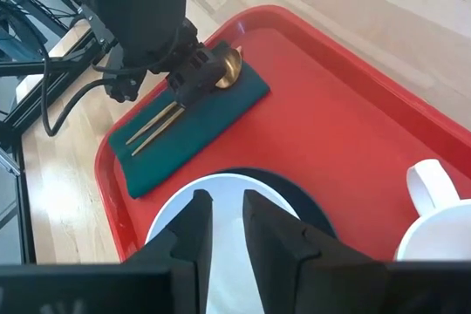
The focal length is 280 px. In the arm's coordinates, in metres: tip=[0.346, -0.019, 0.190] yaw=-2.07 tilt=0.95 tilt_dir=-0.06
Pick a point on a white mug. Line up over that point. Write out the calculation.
White mug: at (442, 238)
Where the gripper would land: (322, 258)
Offset right in the image ≈ 0.081 m
Offset up in the image ≈ -0.001 m
Image right, in the arm's axes = (cos(yaw), sin(yaw)) = (cos(-2.07), sin(-2.07)) = (-0.479, -0.878)
Image up, in the arm's axes = (-sin(yaw), cos(yaw)) = (0.878, -0.479)
Move = offset right × image right + offset up × image up = 0.081 × (-0.479, -0.878) + (-0.001) × (0.878, -0.479) = (-0.040, -0.071) m
Target = tip + move = (0.346, -0.019) + (-0.040, -0.071) = (0.306, -0.090) m
Distance to move = √((-0.040)² + (-0.071)²) = 0.081 m
Already lined up (within 0.02 m)? 0.081 ≥ 0.02, so no
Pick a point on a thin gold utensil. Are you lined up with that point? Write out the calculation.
Thin gold utensil: at (171, 119)
Where the gripper would land: (322, 258)
Offset right in the image ≈ -0.168 m
Offset up in the image ≈ 0.200 m
Image right, in the arm's axes = (cos(yaw), sin(yaw)) = (cos(-2.07), sin(-2.07)) = (-0.479, -0.878)
Image up, in the arm's axes = (-sin(yaw), cos(yaw)) = (0.878, -0.479)
Move = offset right × image right + offset up × image up = -0.168 × (-0.479, -0.878) + 0.200 × (0.878, -0.479) = (0.256, 0.052) m
Target = tip + move = (0.346, -0.019) + (0.256, 0.052) = (0.602, 0.033) m
Distance to move = √(0.256² + 0.052²) = 0.261 m
Lined up (within 0.02 m)? 0.261 ≥ 0.02, so no
